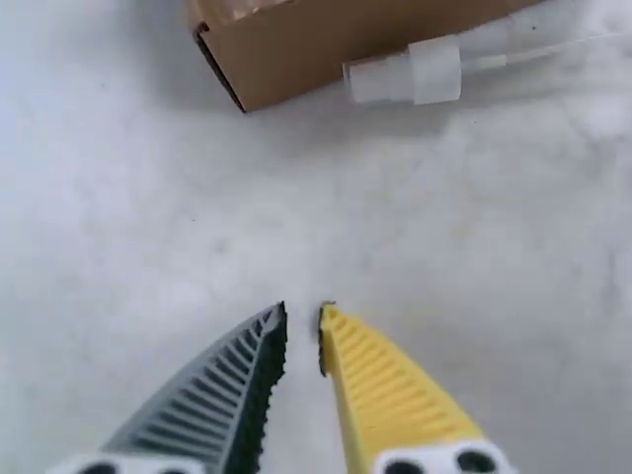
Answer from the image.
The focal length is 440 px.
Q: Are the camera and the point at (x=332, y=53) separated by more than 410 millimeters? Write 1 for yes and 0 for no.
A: 0
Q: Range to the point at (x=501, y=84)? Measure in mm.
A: Approx. 181 millimeters
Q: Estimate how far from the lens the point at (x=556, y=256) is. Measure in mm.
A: Approx. 160 millimeters
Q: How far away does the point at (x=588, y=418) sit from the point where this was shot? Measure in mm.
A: Approx. 144 millimeters
